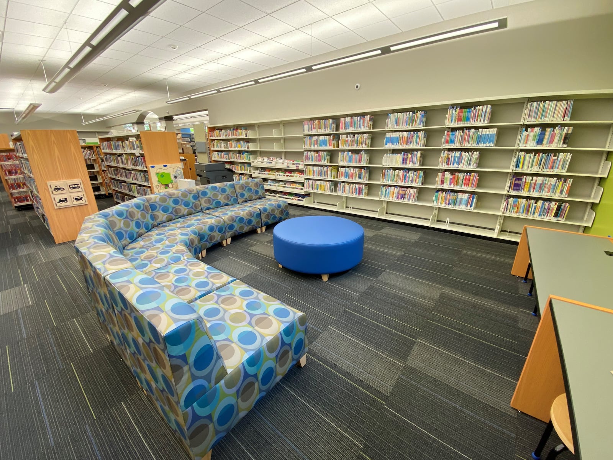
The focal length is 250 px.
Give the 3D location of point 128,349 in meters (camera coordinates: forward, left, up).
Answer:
(1.55, 1.12, -0.75)

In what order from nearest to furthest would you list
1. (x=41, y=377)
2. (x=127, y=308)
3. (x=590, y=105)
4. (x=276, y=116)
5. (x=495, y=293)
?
1. (x=127, y=308)
2. (x=41, y=377)
3. (x=495, y=293)
4. (x=590, y=105)
5. (x=276, y=116)

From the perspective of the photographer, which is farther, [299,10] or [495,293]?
[299,10]

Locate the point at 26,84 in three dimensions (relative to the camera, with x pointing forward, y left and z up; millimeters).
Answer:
(6652, 7503, 3903)

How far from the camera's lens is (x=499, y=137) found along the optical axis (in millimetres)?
3893

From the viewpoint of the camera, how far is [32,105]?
625 centimetres

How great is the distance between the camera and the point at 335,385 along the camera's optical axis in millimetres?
1710

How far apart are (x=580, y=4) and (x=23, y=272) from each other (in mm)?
7938

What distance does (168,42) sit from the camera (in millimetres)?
4492

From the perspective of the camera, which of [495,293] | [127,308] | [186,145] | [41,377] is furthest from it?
[186,145]

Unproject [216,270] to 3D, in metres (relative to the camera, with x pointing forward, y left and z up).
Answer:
(2.33, 0.85, -0.38)

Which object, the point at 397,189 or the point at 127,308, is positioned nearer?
the point at 127,308

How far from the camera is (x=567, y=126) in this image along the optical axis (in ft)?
10.9

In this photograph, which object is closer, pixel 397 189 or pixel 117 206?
pixel 117 206

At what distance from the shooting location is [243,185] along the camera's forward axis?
475cm

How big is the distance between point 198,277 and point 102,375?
917 millimetres

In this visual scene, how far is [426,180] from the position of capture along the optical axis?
472 centimetres

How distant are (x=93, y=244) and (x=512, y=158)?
202 inches

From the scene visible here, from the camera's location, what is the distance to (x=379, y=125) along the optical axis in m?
5.02

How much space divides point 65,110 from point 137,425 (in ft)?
49.4

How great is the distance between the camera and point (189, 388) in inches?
44.1

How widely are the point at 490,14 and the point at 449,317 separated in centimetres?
440

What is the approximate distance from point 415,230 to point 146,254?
4206mm
